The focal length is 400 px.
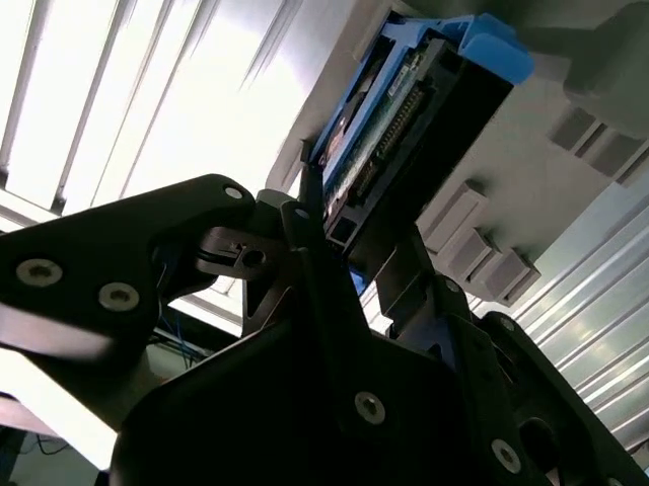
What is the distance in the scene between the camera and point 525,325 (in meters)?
0.345

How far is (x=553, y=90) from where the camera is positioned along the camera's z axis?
24.0cm

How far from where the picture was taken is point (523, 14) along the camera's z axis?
0.220 meters

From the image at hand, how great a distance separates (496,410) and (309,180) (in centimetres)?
9.3

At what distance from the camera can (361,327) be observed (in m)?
0.082

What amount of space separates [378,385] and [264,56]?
220 mm

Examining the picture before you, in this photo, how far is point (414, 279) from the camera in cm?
12.1

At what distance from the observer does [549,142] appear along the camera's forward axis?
0.842 ft

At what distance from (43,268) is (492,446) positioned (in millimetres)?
82

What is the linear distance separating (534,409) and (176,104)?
0.248m

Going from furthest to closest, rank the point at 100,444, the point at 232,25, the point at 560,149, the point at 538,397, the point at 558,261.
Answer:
the point at 558,261
the point at 560,149
the point at 232,25
the point at 538,397
the point at 100,444

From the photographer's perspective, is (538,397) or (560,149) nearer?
(538,397)

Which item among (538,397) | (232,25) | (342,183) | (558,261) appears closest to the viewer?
(538,397)

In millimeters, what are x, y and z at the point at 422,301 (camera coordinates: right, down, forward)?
(29, 18, 119)

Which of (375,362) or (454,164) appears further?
(454,164)

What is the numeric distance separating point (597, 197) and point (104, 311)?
0.322 metres

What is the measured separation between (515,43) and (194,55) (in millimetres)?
201

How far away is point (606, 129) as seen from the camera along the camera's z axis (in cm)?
23.3

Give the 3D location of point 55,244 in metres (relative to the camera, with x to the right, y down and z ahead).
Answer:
(-0.048, 0.001, 0.071)

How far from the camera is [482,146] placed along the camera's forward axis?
0.845 ft

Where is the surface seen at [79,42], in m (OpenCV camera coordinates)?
(-0.144, -0.118, 0.235)

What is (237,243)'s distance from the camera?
0.343 feet

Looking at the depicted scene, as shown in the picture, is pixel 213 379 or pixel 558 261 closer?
pixel 213 379
